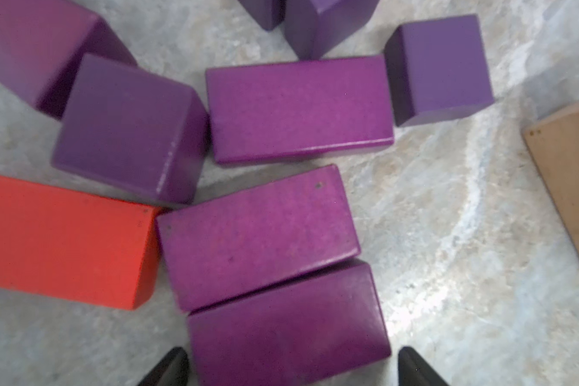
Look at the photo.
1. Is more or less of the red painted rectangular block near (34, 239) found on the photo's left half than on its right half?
more
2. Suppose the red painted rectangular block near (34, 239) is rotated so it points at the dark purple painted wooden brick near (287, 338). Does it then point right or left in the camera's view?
right
